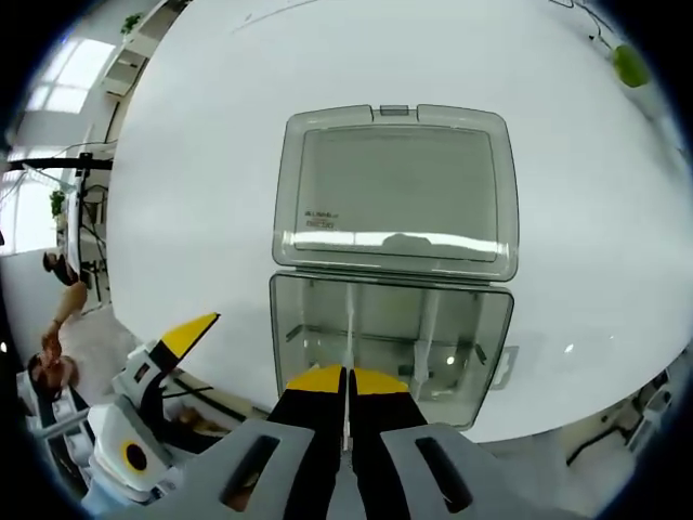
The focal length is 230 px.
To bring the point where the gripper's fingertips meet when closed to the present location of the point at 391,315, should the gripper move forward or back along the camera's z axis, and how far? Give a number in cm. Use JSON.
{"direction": "forward", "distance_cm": 5.2}

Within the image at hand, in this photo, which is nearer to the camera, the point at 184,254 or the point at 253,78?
the point at 253,78

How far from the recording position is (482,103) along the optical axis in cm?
13.5

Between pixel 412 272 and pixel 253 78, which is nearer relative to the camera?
pixel 412 272

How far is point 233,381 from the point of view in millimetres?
243

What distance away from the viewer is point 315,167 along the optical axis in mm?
154

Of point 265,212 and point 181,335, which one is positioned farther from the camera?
point 265,212

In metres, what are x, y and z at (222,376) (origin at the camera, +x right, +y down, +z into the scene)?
(-0.167, 0.149, 0.247)

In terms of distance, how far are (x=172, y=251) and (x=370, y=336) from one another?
0.904ft

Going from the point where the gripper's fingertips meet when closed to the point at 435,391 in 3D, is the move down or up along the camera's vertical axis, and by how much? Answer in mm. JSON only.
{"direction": "down", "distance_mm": 54}

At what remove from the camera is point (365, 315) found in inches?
7.23

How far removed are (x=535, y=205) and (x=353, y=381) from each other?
0.614ft

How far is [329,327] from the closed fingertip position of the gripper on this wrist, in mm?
71

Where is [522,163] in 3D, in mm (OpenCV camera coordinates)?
(145, -84, 134)

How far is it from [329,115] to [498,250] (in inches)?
5.91

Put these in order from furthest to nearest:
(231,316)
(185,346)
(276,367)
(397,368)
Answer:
(231,316) > (397,368) > (276,367) > (185,346)

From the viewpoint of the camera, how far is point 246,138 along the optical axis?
0.641 feet

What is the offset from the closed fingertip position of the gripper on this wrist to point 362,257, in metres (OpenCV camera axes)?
(0.005, -0.067, 0.021)

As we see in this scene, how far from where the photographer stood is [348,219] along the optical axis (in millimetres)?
151

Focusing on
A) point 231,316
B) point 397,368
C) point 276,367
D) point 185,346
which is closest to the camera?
point 185,346

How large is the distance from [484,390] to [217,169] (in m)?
0.322

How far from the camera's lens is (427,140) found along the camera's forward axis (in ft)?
0.439

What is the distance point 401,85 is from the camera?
0.495 ft

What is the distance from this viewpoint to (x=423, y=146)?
5.34 inches

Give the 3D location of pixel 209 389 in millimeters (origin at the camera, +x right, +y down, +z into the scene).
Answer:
(-207, 187, 261)

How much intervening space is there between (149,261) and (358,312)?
0.343m

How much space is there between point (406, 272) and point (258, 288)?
5.69 inches
